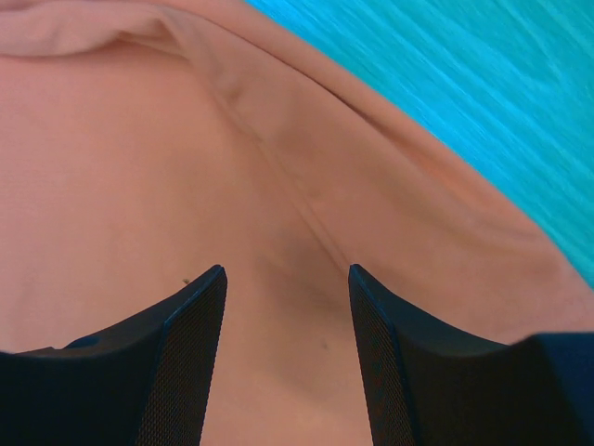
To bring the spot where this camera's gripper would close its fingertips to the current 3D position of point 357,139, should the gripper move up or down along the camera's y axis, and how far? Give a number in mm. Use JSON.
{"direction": "up", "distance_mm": 56}

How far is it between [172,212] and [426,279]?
130 millimetres

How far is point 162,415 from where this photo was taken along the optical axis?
0.083m

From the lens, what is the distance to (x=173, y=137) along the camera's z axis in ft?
0.576

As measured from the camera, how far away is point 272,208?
0.178m

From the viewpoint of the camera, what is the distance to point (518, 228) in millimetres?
163

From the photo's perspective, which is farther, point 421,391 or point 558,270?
point 558,270

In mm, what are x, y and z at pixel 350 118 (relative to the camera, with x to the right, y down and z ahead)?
(22, -46, 156)

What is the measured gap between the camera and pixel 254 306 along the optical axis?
0.190m

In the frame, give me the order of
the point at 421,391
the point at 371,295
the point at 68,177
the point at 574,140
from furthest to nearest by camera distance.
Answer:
1. the point at 68,177
2. the point at 574,140
3. the point at 371,295
4. the point at 421,391

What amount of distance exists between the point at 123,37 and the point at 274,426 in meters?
0.213

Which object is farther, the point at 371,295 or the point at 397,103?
the point at 397,103

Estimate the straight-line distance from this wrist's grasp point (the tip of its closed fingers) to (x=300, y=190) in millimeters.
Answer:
44

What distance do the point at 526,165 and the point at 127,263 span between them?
0.658 ft

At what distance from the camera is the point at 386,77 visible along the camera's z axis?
0.531 feet

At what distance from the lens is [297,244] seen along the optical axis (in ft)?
0.594

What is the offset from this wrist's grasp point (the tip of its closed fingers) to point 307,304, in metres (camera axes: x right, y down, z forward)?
(0.010, 0.021, 0.038)

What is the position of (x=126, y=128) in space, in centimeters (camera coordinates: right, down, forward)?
(-8.4, -4.7, 17.7)

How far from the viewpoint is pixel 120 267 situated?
0.193m

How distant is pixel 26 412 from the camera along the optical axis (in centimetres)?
4.7

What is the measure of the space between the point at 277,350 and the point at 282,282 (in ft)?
0.128

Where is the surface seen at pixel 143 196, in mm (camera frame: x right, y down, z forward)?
(-78, -15, 183)

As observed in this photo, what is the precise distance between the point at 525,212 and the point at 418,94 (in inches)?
2.92

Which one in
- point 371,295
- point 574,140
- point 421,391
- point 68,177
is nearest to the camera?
point 421,391

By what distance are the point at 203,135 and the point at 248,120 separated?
2.6cm

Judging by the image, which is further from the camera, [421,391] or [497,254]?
[497,254]

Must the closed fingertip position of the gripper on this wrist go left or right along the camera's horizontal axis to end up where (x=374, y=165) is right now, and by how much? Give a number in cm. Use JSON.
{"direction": "right", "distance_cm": 3.9}
